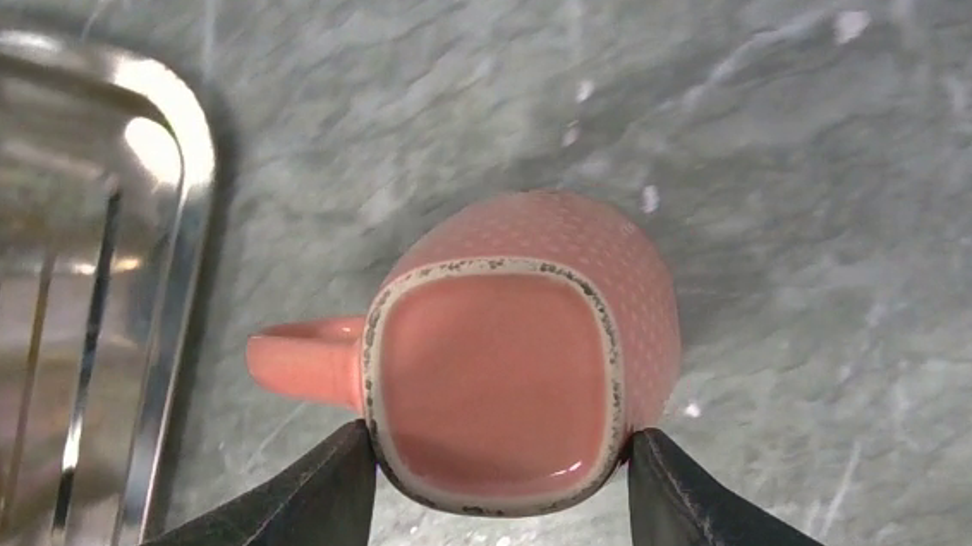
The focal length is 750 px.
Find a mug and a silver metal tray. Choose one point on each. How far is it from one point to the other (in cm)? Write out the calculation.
Mug: at (504, 364), depth ≈ 13.8 cm
Silver metal tray: at (23, 321), depth ≈ 27.6 cm
Gap across the image ≈ 18.6 cm
Depth gap = 27.6 - 13.8 = 13.8 cm
Straight-line distance = √(gap across the image² + depth gap²) = √(18.6² + 13.8²) = 23.2 cm
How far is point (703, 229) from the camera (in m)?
0.229
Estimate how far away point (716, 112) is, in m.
0.224
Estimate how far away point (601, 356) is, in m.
0.136
